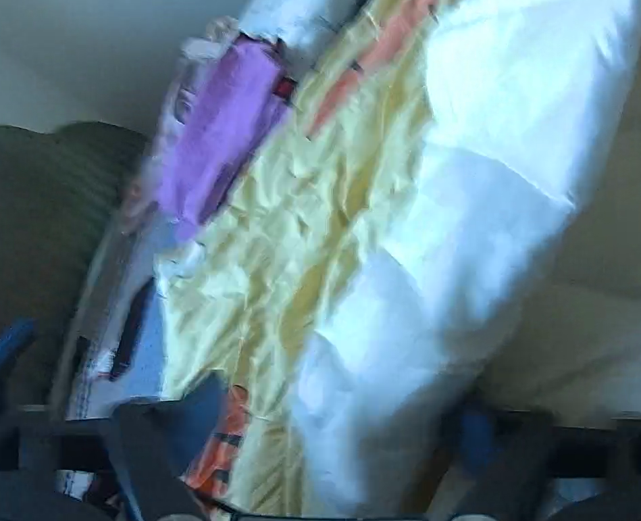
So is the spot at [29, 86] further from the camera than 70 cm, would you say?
Yes
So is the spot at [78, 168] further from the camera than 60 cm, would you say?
Yes
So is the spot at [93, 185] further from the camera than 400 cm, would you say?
No
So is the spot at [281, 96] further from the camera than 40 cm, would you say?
Yes
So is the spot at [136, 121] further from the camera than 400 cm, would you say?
No
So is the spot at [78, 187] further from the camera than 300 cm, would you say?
No
